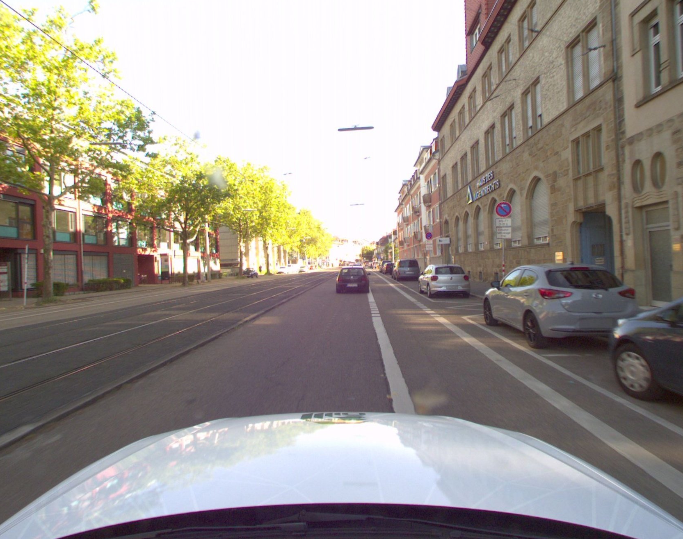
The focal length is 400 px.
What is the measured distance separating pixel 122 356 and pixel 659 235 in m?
12.7

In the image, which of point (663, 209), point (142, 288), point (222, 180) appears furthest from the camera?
point (142, 288)

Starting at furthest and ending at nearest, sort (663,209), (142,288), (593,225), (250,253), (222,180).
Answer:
(250,253)
(142,288)
(222,180)
(593,225)
(663,209)

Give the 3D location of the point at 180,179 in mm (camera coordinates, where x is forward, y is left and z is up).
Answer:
(32462, 13469, 7391)

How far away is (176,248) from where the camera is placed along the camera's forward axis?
4589 centimetres

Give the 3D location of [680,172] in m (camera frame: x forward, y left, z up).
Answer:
(9.46, -7.81, 2.22)

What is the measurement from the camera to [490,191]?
22.5 m

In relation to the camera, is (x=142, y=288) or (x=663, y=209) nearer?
(x=663, y=209)

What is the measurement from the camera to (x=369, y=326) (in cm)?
961

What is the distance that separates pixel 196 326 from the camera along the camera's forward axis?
924 centimetres

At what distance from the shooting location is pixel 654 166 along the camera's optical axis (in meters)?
10.3

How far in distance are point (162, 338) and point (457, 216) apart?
87.0 feet

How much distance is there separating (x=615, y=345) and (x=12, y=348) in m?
10.0

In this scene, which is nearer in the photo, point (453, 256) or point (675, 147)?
point (675, 147)

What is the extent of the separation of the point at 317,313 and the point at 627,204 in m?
9.21

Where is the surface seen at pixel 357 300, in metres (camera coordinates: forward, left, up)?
(16.24, -0.59, -1.25)

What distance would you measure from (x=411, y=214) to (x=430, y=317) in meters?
45.2

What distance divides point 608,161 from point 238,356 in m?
11.9

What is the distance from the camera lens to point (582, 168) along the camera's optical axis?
44.3 ft

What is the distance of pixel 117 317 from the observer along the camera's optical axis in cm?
1203

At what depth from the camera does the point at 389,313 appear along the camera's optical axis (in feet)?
39.1

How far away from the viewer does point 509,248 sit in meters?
20.2

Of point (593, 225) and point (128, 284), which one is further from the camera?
point (128, 284)
